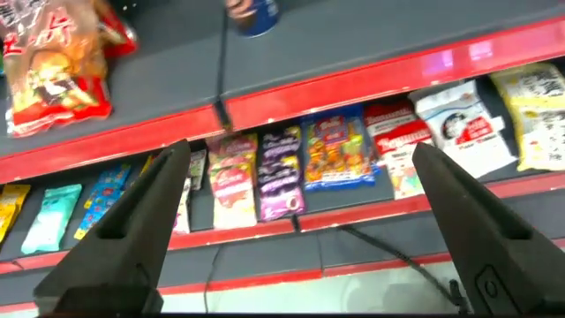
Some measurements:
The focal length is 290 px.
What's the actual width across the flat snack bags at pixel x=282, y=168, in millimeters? 114
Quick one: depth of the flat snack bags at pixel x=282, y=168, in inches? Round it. 29
